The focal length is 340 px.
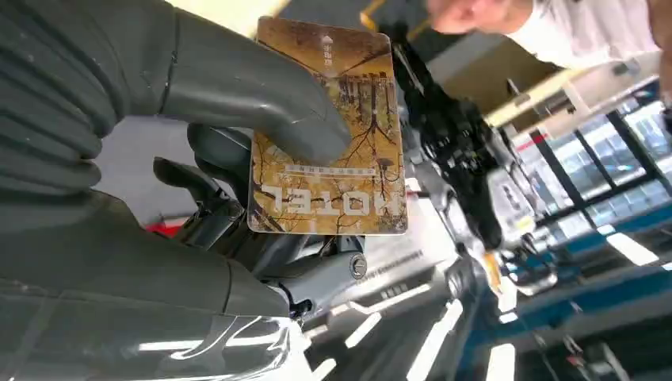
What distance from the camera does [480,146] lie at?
6.044 feet

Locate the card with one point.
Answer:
(363,159)

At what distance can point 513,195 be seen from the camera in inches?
66.85

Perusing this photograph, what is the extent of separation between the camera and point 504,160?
187.2 cm
